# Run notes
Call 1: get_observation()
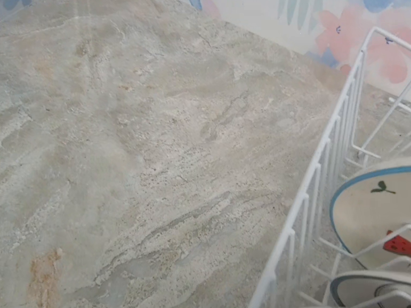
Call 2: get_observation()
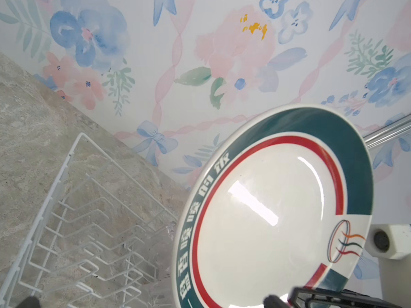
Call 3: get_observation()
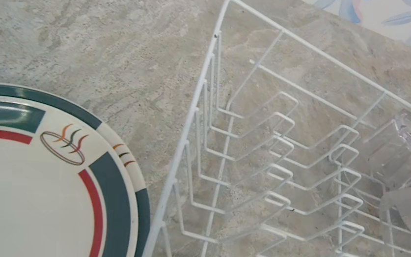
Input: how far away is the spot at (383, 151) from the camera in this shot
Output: 33.4 centimeters
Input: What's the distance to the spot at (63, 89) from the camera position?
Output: 34.0 centimeters
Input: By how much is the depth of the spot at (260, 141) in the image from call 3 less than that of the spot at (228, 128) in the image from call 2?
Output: 35.2 centimeters
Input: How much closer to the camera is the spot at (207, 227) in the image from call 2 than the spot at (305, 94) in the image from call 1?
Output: 26.8 centimeters
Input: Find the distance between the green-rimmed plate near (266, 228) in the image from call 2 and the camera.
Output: 21.5 centimeters
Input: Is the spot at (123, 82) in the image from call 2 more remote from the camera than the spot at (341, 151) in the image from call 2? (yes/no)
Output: yes
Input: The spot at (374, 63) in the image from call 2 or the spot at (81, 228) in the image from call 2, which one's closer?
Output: the spot at (81, 228) in the image from call 2
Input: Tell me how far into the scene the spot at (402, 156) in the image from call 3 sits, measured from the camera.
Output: 32.1 centimeters
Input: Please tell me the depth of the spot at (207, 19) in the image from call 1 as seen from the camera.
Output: 50.7 centimeters
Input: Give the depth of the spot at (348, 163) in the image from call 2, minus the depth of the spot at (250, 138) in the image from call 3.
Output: -15.9 centimeters
